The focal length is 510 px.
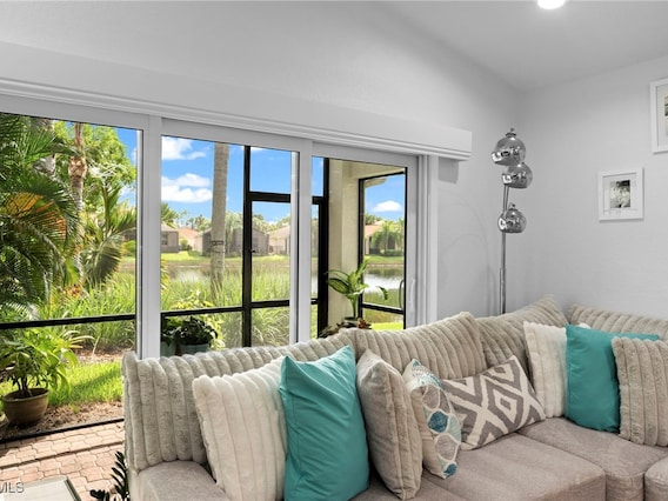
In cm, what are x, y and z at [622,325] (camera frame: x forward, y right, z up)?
(290, 160, -41)

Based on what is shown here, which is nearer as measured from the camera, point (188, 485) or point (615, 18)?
point (188, 485)

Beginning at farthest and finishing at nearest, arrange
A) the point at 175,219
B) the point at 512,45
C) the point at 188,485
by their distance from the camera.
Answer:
the point at 512,45 > the point at 175,219 > the point at 188,485

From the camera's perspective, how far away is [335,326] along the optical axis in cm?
299

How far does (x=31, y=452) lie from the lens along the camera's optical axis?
2.01 metres

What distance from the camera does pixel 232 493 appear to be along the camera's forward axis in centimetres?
150

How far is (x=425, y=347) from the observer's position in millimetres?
2324

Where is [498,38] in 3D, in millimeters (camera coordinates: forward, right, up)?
(3117, 986, 1278)

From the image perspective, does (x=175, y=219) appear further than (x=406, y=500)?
Yes

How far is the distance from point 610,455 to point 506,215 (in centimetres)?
147

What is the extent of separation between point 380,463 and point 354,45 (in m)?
2.21

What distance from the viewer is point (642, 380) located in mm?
2290

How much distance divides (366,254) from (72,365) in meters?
1.70

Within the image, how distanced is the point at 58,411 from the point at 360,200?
1.92m

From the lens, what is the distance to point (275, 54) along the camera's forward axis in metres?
2.59

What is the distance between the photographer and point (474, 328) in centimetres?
256

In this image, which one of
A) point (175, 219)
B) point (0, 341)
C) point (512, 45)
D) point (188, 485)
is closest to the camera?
point (188, 485)

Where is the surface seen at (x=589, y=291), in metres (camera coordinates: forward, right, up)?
(3.38, 1.66, -0.26)

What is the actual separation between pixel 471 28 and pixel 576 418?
2213 mm

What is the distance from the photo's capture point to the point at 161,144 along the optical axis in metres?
2.30

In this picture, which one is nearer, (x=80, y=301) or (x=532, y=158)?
(x=80, y=301)

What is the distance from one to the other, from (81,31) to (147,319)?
1.23m

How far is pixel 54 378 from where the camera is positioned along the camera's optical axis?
2043 mm
